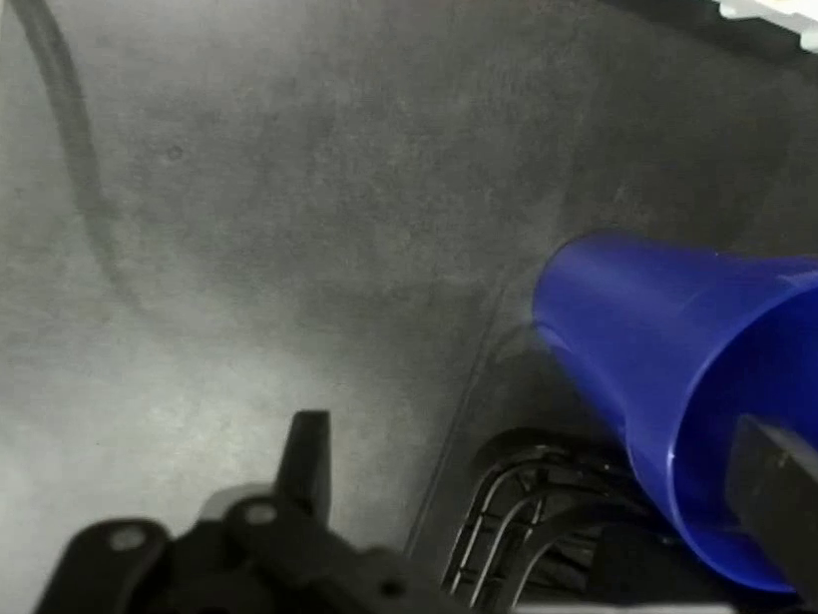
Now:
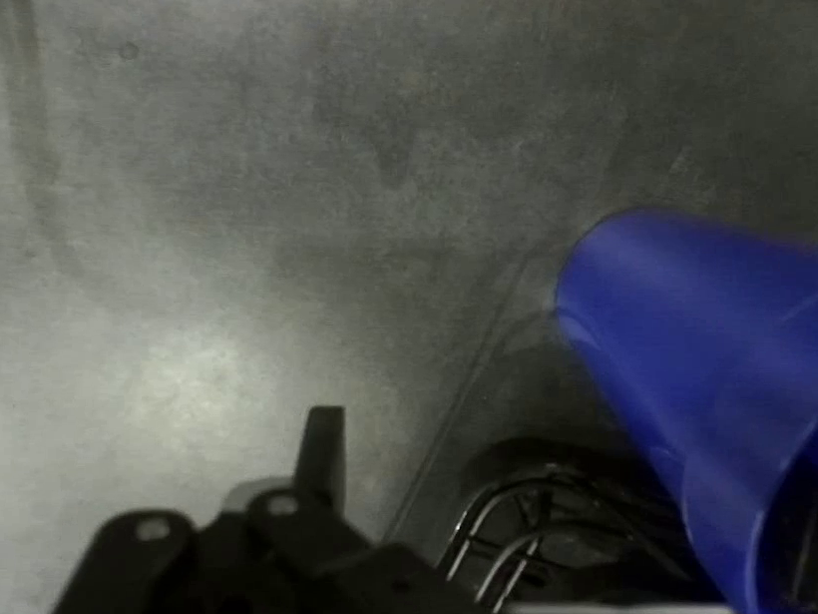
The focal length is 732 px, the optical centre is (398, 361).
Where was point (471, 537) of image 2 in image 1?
[483, 513]
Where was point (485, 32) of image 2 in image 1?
[451, 109]
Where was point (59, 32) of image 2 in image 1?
[120, 144]
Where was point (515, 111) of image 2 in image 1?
[482, 167]
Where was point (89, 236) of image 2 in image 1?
[152, 299]
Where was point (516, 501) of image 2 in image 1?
[517, 480]
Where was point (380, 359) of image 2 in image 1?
[394, 377]
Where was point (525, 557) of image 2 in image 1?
[529, 526]
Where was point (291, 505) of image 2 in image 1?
on the gripper
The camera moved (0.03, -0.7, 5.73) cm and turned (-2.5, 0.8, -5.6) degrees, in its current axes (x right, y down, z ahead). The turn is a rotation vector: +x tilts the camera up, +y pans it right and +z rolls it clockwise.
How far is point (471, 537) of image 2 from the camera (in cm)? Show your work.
Same point in image 1: (483, 513)
Lens distortion: small
With the camera's turn undone = (483, 513) rotated by (2.5, -0.8, 5.6) degrees = (458, 487)
Shift in y = 487 - 537 = -50 px
Pixels from centre = 487 - 361 = 126 px
Depth = (focal length * move down - pixels from centre * move ahead) / shift = (732 * (-0.7) - 126 * 5.73) / (-50) = (-512.4 - 721.98) / (-50) = -1234.38 / (-50) = 24.7 cm
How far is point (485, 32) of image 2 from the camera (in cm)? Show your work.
Same point in image 1: (451, 109)
Lens distortion: small
With the camera's turn undone = (451, 109) rotated by (2.5, -0.8, 5.6) degrees = (468, 79)
Shift in y = 79 - 32 = 47 px
Pixels from centre = 79 - 361 = -282 px
Depth = (focal length * move down - pixels from centre * move ahead) / shift = (732 * (-0.7) - (-282) * 5.73) / 47 = (-512.4 - (-1615.86)) / 47 = 1103.46 / 47 = 23.5 cm
